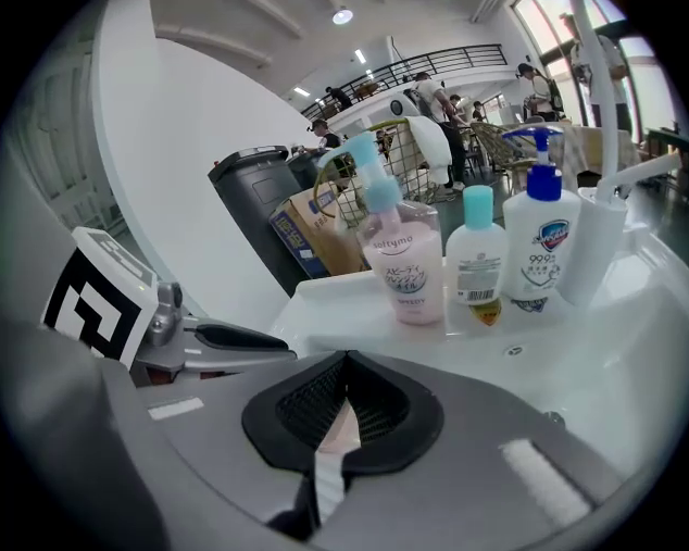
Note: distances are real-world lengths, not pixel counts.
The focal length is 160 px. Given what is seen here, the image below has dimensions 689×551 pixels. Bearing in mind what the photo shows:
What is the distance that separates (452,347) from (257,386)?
188 mm

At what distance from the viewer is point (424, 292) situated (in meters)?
0.145

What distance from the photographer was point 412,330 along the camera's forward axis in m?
0.186

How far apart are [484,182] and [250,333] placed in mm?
2974

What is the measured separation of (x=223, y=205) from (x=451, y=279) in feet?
1.952

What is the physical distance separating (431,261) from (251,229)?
83.0cm

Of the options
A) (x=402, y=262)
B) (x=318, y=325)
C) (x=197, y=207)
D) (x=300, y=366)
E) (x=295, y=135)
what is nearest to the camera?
(x=300, y=366)

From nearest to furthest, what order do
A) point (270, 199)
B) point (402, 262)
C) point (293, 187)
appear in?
point (402, 262), point (270, 199), point (293, 187)

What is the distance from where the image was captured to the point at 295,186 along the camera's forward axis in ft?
3.185

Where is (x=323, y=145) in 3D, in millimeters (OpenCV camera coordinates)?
(-208, -1270, 1342)

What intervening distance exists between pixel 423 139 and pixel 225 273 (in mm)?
650

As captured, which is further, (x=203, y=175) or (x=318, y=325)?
(x=203, y=175)

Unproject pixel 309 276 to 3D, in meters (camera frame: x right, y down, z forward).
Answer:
(-0.186, 0.006, 0.854)

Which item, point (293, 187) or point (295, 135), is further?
point (295, 135)

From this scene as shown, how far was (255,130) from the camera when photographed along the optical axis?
1.694 metres

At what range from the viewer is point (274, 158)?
2.730 ft

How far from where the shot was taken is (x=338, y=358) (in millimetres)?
96

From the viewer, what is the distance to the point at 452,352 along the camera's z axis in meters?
0.155

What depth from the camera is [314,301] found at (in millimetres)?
301

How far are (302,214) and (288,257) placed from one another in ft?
0.791

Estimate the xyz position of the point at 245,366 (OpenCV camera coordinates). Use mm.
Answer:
(-75, 69, 104)

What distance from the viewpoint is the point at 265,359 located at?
12.3cm
